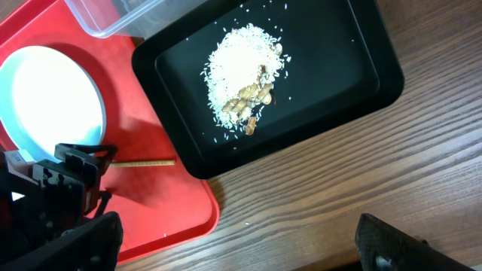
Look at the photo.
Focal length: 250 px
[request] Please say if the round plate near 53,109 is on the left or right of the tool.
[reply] My answer: left.
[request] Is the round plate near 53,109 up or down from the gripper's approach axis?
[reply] The gripper should go down.
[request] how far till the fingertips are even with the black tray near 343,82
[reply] Something like 22.0 centimeters.
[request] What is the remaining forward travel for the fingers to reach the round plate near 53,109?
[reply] 28.4 centimeters more.
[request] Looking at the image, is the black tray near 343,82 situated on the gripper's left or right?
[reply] I'd say right.
